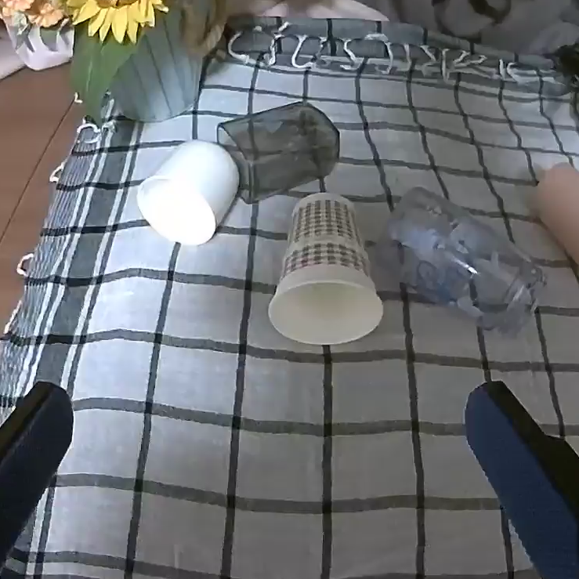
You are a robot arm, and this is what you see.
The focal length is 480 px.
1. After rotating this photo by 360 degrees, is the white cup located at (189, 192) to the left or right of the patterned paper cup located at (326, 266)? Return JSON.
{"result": "left"}
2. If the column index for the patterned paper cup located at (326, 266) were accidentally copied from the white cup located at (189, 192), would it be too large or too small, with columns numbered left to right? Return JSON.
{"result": "too small"}
